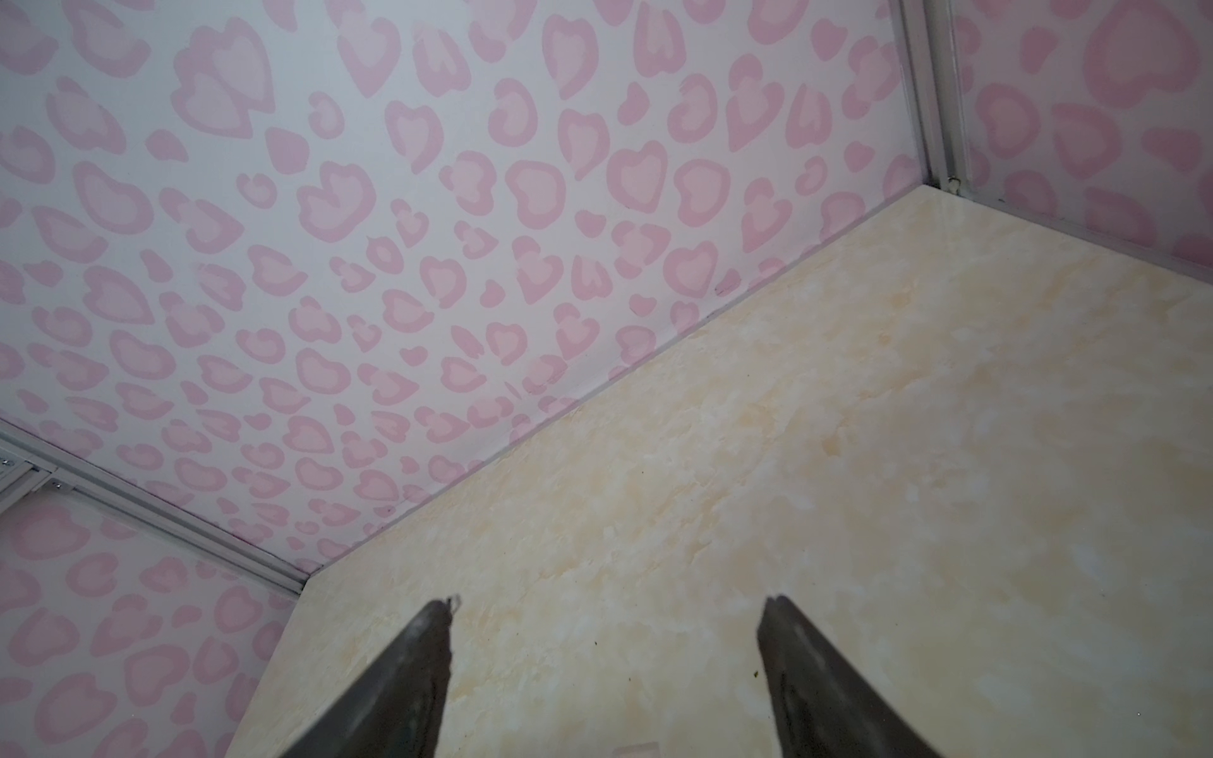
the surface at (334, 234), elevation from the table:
0.345 m
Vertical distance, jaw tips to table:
0.241 m
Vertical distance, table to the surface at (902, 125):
0.054 m
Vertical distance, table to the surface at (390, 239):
0.303 m
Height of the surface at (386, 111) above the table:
0.390 m
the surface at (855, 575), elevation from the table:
0.000 m
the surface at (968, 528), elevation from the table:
0.000 m
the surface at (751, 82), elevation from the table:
0.189 m
